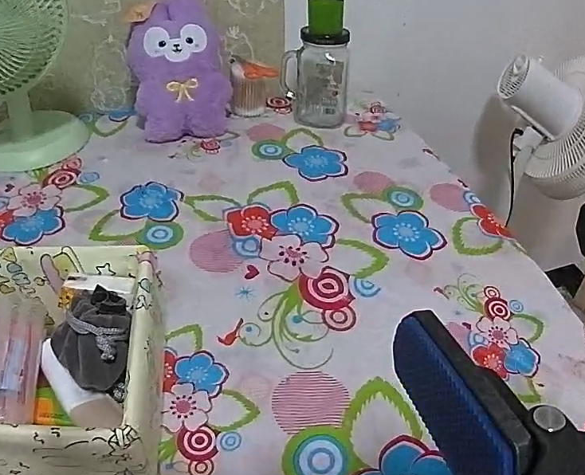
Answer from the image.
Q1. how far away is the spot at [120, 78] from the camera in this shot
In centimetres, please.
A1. Seen from the camera, the spot at [120, 78] lies at a depth of 72.5 cm.

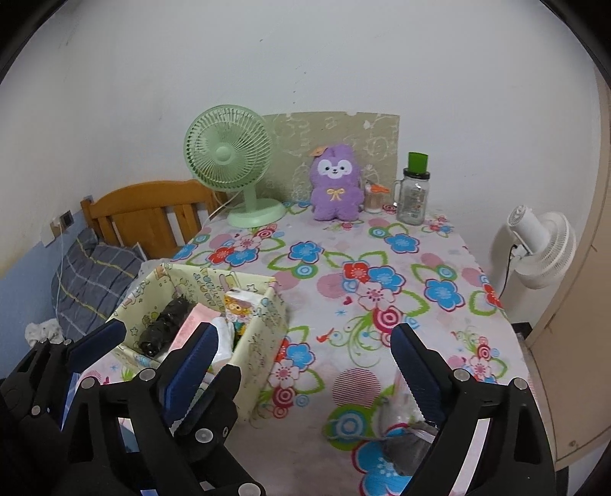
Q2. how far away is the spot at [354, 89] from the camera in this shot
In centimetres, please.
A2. Seen from the camera, the spot at [354, 89] lies at a depth of 51.4 cm.

